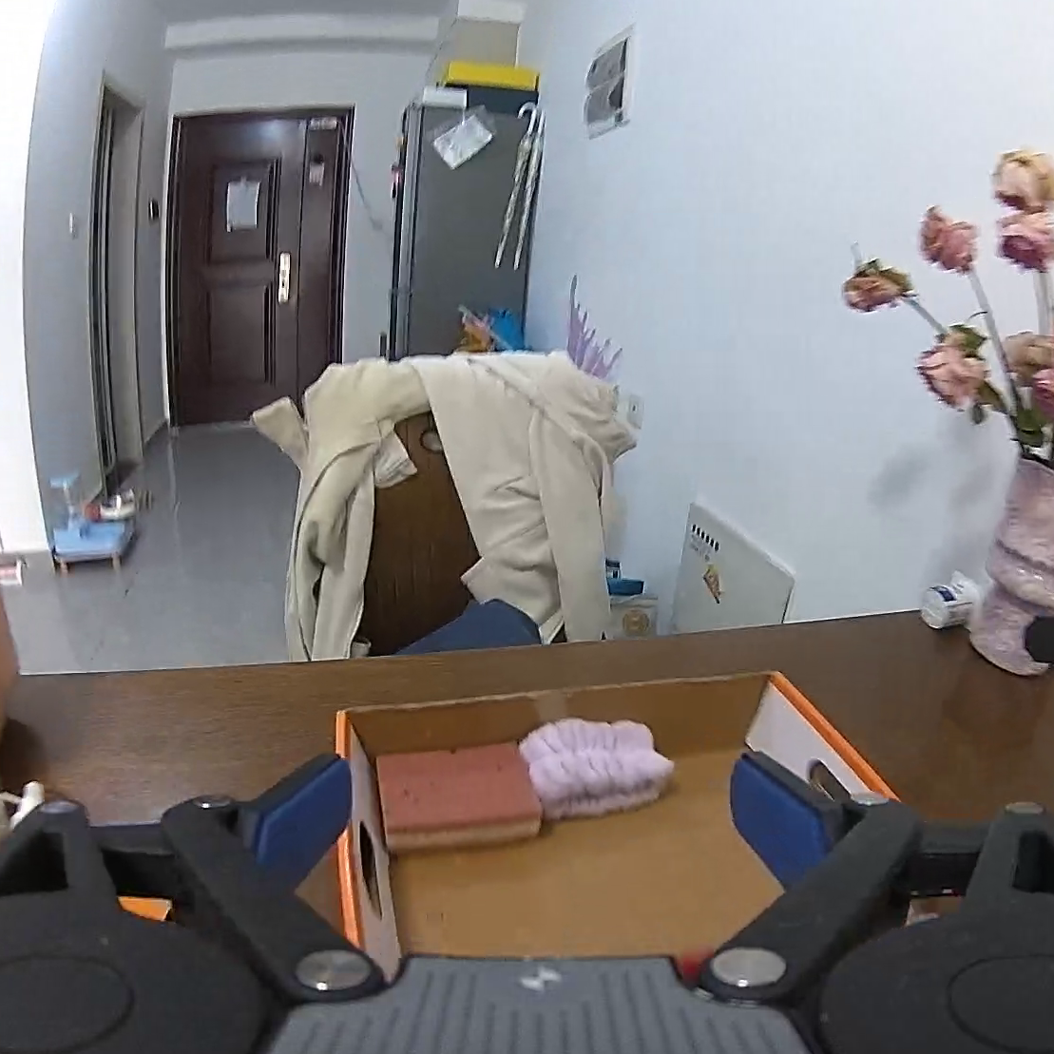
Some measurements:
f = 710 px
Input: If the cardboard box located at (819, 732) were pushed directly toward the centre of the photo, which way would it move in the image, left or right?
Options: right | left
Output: left
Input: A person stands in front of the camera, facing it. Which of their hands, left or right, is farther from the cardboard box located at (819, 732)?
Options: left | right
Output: right
